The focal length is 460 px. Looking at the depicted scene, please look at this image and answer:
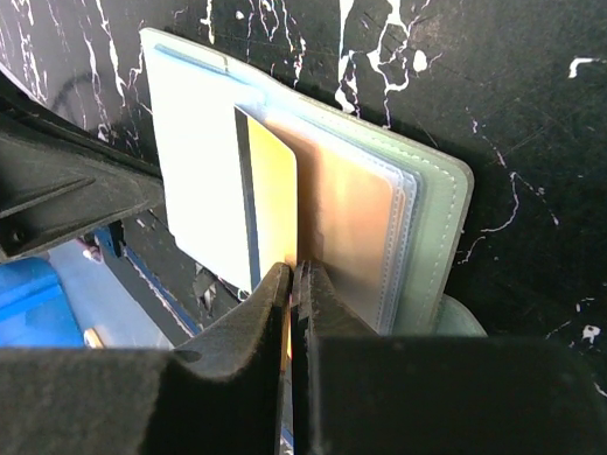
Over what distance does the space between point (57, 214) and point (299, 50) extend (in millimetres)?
156

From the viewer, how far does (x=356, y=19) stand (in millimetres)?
116

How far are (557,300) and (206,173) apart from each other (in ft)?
0.440

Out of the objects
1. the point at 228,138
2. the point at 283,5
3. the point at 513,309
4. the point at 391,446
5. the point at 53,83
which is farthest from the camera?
the point at 53,83

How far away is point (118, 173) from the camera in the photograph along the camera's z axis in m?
0.221

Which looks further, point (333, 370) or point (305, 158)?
point (305, 158)

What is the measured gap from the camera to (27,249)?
0.223 m

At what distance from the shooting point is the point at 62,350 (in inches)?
1.32

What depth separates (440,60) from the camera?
10.3 centimetres

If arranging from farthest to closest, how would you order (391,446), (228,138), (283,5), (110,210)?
(110,210)
(228,138)
(283,5)
(391,446)

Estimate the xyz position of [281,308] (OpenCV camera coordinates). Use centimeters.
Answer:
(-0.5, 2.0, 11.5)

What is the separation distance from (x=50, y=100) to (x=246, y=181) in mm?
283

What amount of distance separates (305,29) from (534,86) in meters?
0.068

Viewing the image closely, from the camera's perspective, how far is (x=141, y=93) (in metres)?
0.232

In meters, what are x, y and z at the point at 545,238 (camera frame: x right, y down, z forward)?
(0.054, 0.002, 0.100)

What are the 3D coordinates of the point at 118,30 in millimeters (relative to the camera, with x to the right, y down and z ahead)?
(-91, -97, 225)

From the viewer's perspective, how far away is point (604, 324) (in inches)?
3.82

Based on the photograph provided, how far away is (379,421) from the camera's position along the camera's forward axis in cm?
3.2

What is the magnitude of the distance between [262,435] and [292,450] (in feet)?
0.655

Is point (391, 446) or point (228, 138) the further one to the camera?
point (228, 138)

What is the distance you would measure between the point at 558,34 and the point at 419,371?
3.10 inches

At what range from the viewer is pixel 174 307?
12.71 inches

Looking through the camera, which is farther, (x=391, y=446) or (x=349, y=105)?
(x=349, y=105)
